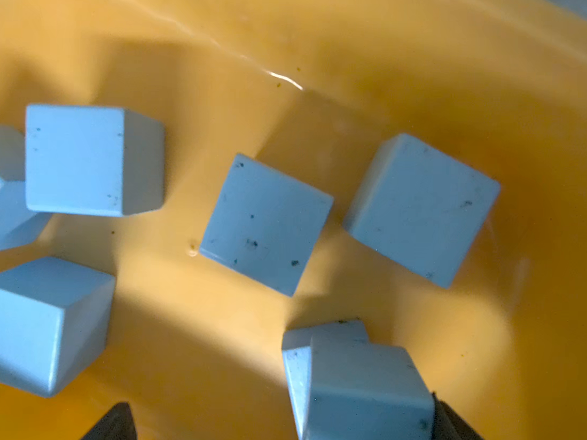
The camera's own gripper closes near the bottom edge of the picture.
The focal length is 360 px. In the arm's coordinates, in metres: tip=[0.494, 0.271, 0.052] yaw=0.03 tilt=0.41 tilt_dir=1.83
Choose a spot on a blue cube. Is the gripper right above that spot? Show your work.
Blue cube: pixel (365, 429)
Spot straight below the gripper: (279, 377)
Offset right in the image ≈ 0.022 m
Offset up in the image ≈ 0.006 m (measured in the arm's xy plane; from this camera angle, the point appears below the landing spot)
Image right, in the arm's axes = (cos(yaw), sin(yaw)) = (cos(0.03), sin(0.03)) = (1.000, 0.030)
Image up, in the arm's axes = (-sin(yaw), cos(yaw)) = (-0.030, 1.000)
Move = offset right × image right + offset up × image up = 0.022 × (1.000, 0.030) + 0.006 × (-0.030, 1.000) = (0.022, 0.007) m
Target = tip + move = (0.494, 0.271) + (0.022, 0.007) = (0.516, 0.278) m
Distance to move = √(0.022² + 0.007²) = 0.023 m
Lined up (within 0.02 m)? 0.023 ≥ 0.02, so no
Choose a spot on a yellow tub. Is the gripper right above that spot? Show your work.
Yellow tub: pixel (581, 67)
Spot straight below the gripper: (279, 377)
Offset right in the image ≈ 0.058 m
Offset up in the image ≈ 0.079 m
Image right, in the arm's axes = (cos(yaw), sin(yaw)) = (cos(0.03), sin(0.03)) = (1.000, 0.030)
Image up, in the arm's axes = (-sin(yaw), cos(yaw)) = (-0.030, 1.000)
Move = offset right × image right + offset up × image up = 0.058 × (1.000, 0.030) + 0.079 × (-0.030, 1.000) = (0.056, 0.081) m
Target = tip + move = (0.494, 0.271) + (0.056, 0.081) = (0.550, 0.352) m
Distance to move = √(0.056² + 0.081²) = 0.098 m
Lined up (within 0.02 m)? 0.098 ≥ 0.02, so no
